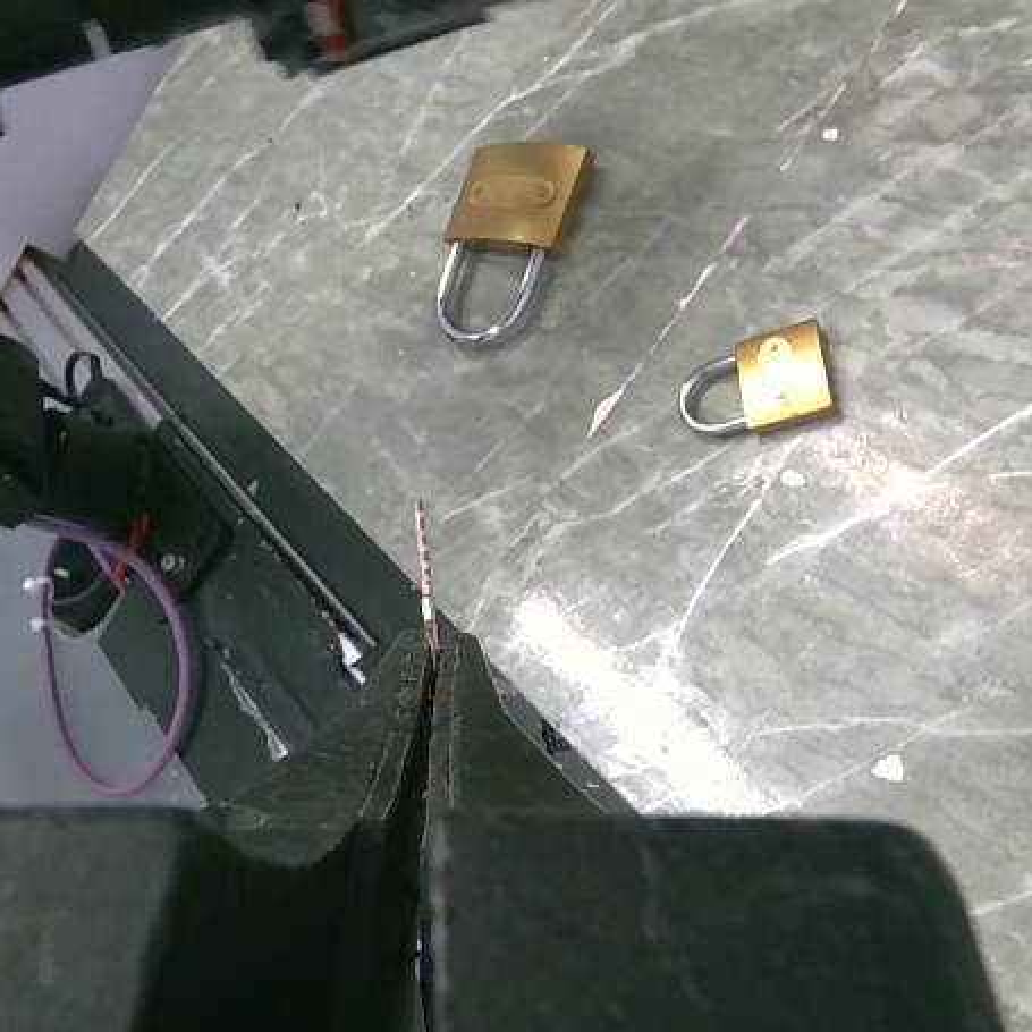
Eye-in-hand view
<question>So which is larger, the smaller brass padlock at (x=779, y=368) or else the larger padlock at (x=522, y=187)?</question>
<answer>larger padlock</answer>
<question>Which is farther away in this picture, the larger padlock at (x=522, y=187) or the smaller brass padlock at (x=779, y=368)?</question>
<answer>larger padlock</answer>
